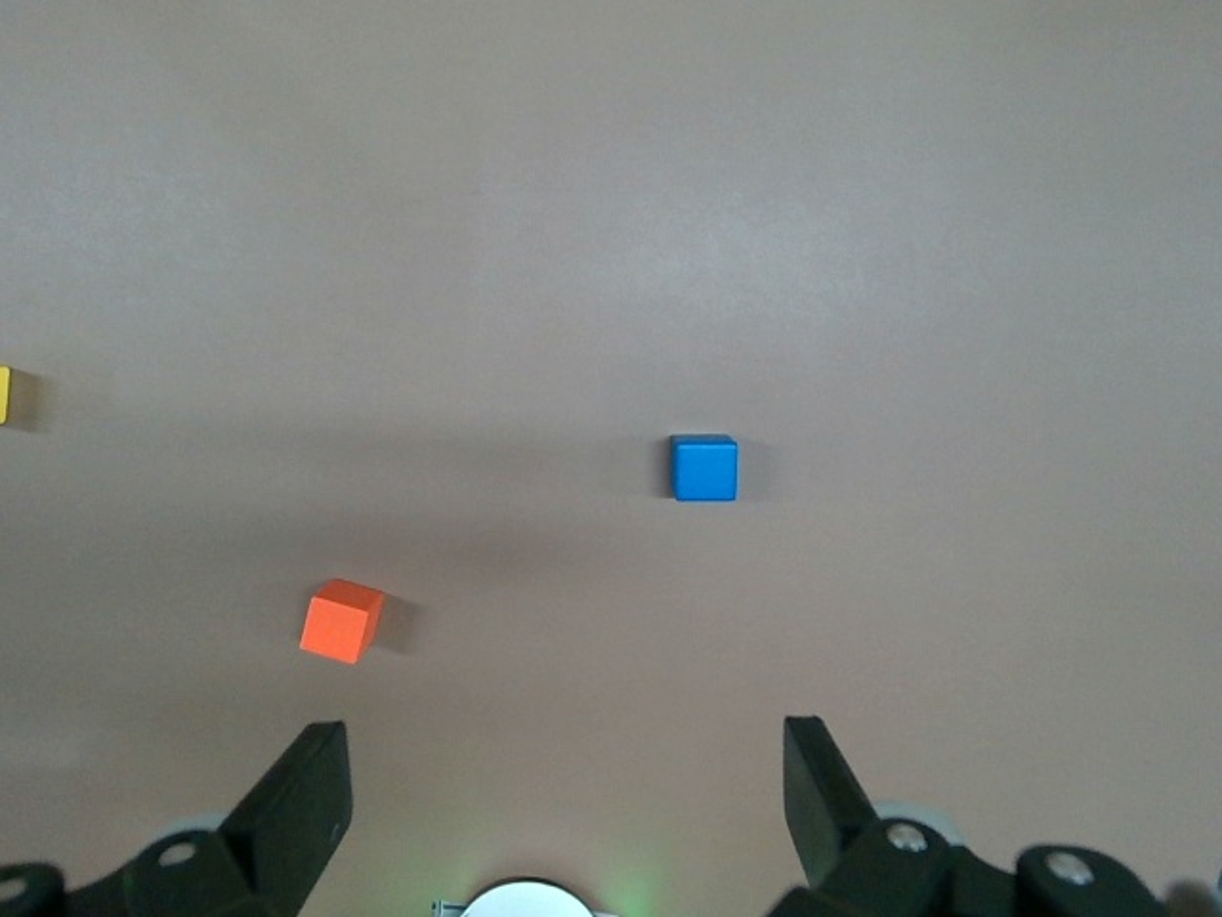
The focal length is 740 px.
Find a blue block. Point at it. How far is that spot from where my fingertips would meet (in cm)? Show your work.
Where the fingertips would meet: at (566, 730), depth ≈ 16.4 cm
Blue block: at (701, 463), depth ≈ 59.9 cm
Ahead = object depth - fingertip depth = 59.9 - 16.4 = 43.5 cm
Right of the fingertips ≈ 8.0 cm
Down from the fingertips ≈ -5.8 cm
Distance = sqrt(ahead^2 + right^2 + down^2) = sqrt(43.5^2 + 8.0^2 + (-5.8)^2) = 44.6 cm
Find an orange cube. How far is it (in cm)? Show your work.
Pixel: (346, 610)
Edge pixels: (332, 658), (351, 582)
Size in pixels = sqrt((351 - 332)^2 + (658 - 582)^2) = 78 px
Actual size ≈ 6.6 cm
Distance from the camera = focal length * actual size / size in pixels = 740 * 6.6 / 78 = 62.6 cm
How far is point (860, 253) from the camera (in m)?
0.62
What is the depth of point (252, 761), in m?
0.70
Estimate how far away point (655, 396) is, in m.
0.64
